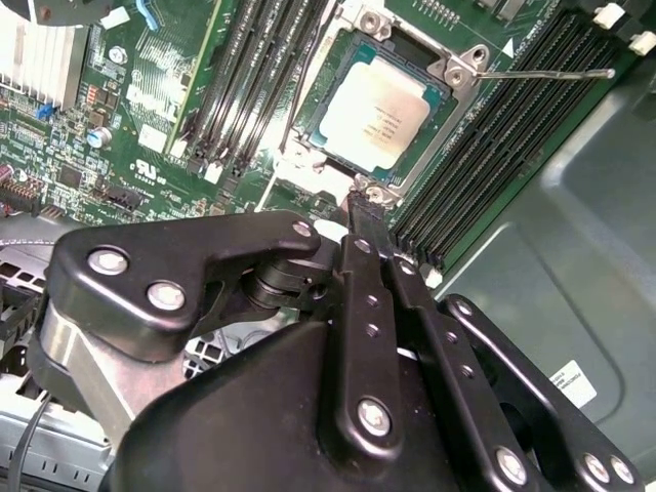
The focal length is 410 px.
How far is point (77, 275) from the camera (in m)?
0.065
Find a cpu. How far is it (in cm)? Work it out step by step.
Pixel: (374, 114)
Opposite edges: (347, 159), (402, 71)
Size in the image = sqrt((402 - 347)^2 + (159 - 71)^2) = 104 px
Actual size: about 4.8 cm
Depth = focal length * actual size / size in the image = 410 * 4.8 / 104 = 18.9 cm
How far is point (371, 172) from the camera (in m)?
0.210
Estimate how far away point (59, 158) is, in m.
0.221
